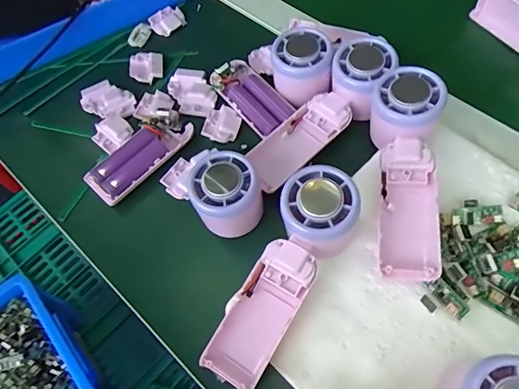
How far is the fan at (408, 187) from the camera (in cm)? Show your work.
Opposite edges: (408, 65), (401, 281)
Real size ~ 16.9 cm
Size in pixels = sqrt((408 - 401)**2 + (281 - 65)**2) = 216 px
Focal length ~ 430 px
Depth = focal length * real size / size in pixels = 430 * 16.9 / 216 = 33.6 cm
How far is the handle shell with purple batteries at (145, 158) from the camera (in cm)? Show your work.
Opposite edges: (101, 199), (189, 122)
Real size ~ 11.0 cm
Size in pixels = sqrt((189 - 101)**2 + (199 - 122)**2) = 117 px
Depth = focal length * real size / size in pixels = 430 * 11.0 / 117 = 40.4 cm
